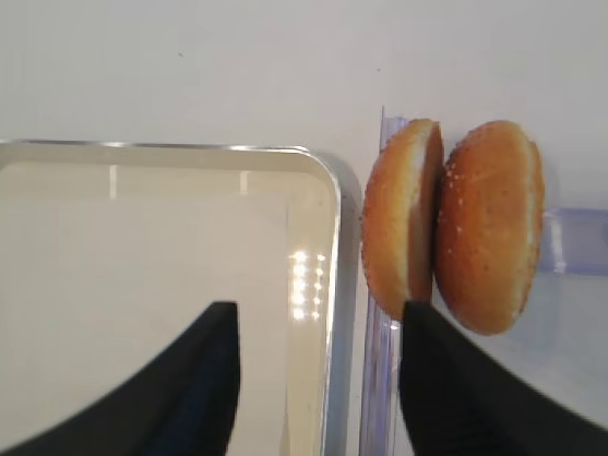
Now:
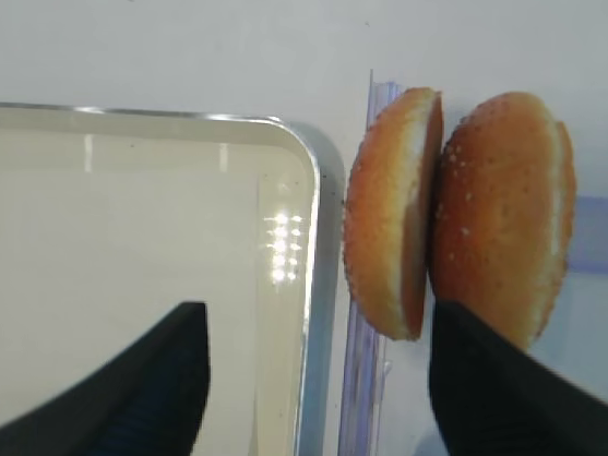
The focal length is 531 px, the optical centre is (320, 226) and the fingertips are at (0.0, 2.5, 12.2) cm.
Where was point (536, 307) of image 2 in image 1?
[517, 286]
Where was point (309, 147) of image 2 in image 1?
[331, 171]
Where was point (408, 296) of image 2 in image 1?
[414, 282]
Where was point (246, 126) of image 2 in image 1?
[276, 155]
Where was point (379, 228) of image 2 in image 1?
[389, 226]
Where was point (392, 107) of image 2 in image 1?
[399, 134]
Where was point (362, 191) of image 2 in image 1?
[375, 199]
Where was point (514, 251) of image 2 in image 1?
[497, 241]
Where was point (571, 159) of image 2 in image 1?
[540, 170]
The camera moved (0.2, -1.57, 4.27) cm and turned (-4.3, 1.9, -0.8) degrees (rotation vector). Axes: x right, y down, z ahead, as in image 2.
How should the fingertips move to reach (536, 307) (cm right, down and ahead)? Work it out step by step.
In image 1: (517, 286)
Lens distortion: small
Corrected for the turn = (517, 286) rotated by (4.3, -1.9, 0.8) degrees = (496, 248)
Shift in y = 248 - 307 = -59 px
Pixels from centre = 248 - 226 = 22 px
Depth = (focal length * move down - pixels from centre * move ahead) / shift = (531 * (-1.57) - 22 * 4.27) / (-59) = (-833.67 - 93.94) / (-59) = -927.61 / (-59) = 15.7 cm
Right of the camera = (x - centre x) * depth / focal length = (536 - 320) * 15.7 / 531 = 6.4 cm
Down from the camera = (y - centre y) * depth / focal length = (307 - 226) * 15.7 / 531 = 2.4 cm
Offset = (right, down, depth) - fingertips = (6.4, 2.4, 15.7) - (0.0, 2.5, 12.2) = (6.4, -0.1, 3.5) cm
Between the fingers? no
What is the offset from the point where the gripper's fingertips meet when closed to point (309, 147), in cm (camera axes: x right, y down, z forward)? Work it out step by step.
In image 1: (331, 171)
Lens distortion: small
Corrected for the turn = (331, 171) rotated by (4.3, -1.9, 0.8) degrees = (314, 130)
Shift in y = 130 - 147 = -17 px
Pixels from centre = 130 - 226 = -96 px
Depth = (focal length * move down - pixels from centre * move ahead) / shift = (531 * (-1.57) - (-96) * 4.27) / (-17) = (-833.67 - (-409.92)) / (-17) = -423.75 / (-17) = 24.9 cm
Right of the camera = (x - centre x) * depth / focal length = (309 - 320) * 24.9 / 531 = -0.5 cm
Down from the camera = (y - centre y) * depth / focal length = (147 - 226) * 24.9 / 531 = -3.7 cm
Offset = (right, down, depth) - fingertips = (-0.5, -3.7, 24.9) - (0.0, 2.5, 12.2) = (-0.5, -6.2, 12.7) cm
Between the fingers? no
